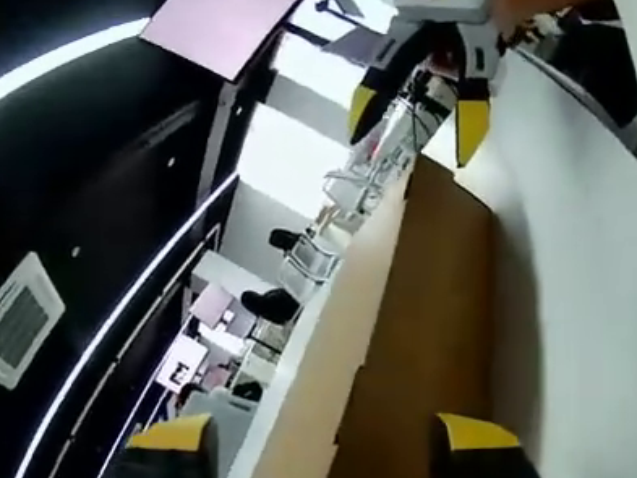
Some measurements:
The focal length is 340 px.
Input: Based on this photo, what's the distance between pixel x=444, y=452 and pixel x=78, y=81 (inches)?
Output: 111.7 in
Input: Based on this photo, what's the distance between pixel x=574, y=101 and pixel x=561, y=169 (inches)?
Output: 3.4 in
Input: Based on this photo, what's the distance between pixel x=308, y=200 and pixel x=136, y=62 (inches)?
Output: 134.1 in
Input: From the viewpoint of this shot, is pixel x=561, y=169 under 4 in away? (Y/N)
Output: N
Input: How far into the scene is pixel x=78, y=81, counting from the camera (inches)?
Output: 73.7 in
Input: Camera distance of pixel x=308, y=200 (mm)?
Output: 5345 mm
